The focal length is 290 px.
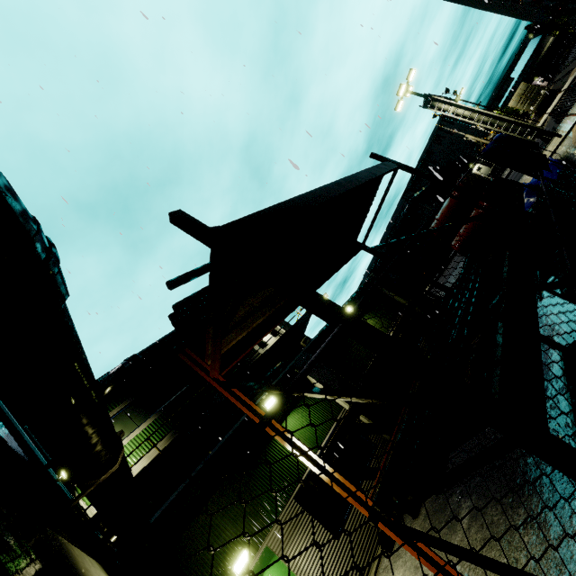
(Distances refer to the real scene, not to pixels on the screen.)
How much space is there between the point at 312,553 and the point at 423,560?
6715mm

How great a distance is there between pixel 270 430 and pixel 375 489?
1.15 meters

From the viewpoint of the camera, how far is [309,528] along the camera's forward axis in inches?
305

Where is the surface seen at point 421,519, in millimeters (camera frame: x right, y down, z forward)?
(3093, 5362, 6664)

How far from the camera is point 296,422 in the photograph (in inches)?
388

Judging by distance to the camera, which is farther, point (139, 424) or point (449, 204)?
point (139, 424)

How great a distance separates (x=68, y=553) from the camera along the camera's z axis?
3.68 m

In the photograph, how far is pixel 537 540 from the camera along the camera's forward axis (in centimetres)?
368

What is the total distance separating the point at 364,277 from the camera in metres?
55.5

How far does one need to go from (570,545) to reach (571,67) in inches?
2323

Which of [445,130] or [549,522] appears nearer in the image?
[549,522]

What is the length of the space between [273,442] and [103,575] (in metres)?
4.99

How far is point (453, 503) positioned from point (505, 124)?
78.1 ft

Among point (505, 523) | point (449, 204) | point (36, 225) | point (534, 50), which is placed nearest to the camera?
point (36, 225)

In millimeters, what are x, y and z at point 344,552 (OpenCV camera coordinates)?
(1472, 6911, 7535)

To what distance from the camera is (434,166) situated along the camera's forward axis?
2665 inches

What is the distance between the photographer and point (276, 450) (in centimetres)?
906

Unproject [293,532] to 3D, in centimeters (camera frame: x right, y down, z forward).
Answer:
(15, 647, 762)

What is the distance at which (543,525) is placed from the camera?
12.3ft

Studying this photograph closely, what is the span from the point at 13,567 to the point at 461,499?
23.6 feet

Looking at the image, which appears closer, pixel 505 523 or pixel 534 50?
pixel 505 523

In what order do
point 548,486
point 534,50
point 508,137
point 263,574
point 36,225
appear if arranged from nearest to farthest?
point 36,225, point 548,486, point 263,574, point 508,137, point 534,50

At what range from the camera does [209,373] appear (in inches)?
133
